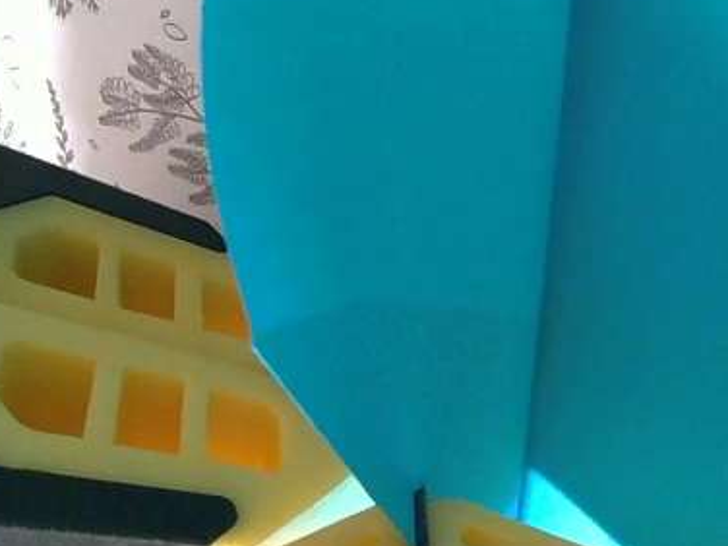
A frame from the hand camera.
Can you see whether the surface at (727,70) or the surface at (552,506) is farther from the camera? surface at (552,506)
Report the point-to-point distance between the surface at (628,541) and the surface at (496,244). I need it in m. 0.04
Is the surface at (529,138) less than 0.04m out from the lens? No.
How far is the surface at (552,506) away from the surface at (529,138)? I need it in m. 0.05
